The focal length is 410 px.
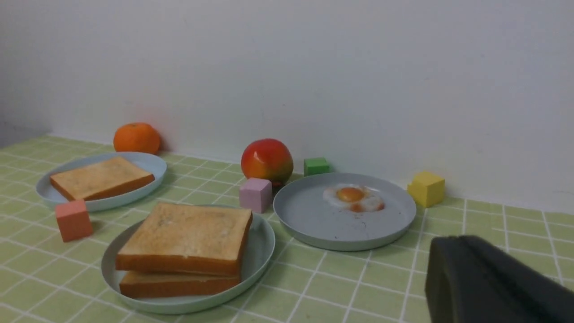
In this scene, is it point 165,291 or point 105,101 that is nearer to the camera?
point 165,291

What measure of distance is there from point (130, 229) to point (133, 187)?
0.135m

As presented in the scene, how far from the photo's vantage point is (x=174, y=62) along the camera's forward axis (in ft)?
2.271

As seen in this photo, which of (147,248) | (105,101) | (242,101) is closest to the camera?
(147,248)

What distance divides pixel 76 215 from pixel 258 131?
0.299m

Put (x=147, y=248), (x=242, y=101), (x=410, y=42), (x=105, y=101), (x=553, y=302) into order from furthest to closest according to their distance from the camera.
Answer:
1. (x=105, y=101)
2. (x=242, y=101)
3. (x=410, y=42)
4. (x=147, y=248)
5. (x=553, y=302)

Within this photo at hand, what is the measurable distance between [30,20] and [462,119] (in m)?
0.804

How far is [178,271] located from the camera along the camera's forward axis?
40.9 cm

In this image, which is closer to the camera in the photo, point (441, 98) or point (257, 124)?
point (441, 98)

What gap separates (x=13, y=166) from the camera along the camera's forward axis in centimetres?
74.5

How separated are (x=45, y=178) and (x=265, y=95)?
362 mm

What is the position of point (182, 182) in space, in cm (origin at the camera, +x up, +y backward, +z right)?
(-2.3, -66.0, -18.3)

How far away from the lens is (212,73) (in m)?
0.671

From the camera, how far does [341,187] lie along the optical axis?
61.0 centimetres

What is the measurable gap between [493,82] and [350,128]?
19.9 centimetres

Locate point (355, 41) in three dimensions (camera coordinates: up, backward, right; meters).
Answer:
(0.175, -0.557, 0.082)

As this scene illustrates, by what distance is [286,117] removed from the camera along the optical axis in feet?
2.130

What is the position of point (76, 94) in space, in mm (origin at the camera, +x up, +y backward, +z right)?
(149, -818, -438)

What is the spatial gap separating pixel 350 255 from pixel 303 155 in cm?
23.8

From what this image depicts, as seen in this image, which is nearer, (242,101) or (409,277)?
(409,277)

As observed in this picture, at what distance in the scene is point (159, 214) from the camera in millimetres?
464

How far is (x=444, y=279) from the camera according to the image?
92mm

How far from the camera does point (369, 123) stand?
59.7 centimetres
